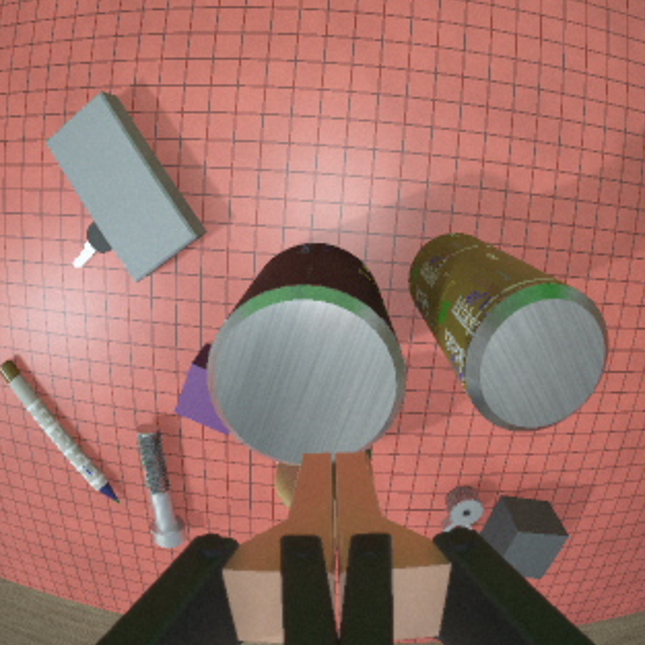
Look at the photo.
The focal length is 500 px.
> Judge whether the can at x=308, y=359 lies more than 8 cm away from the camera. Answer yes or no.
Yes
> At what distance from the camera does the block at x=124, y=186 appear in cm?
24.1 cm
> Given the surface at x=64, y=163 and the marker at x=54, y=429, return the one closer to the camera.
The surface at x=64, y=163
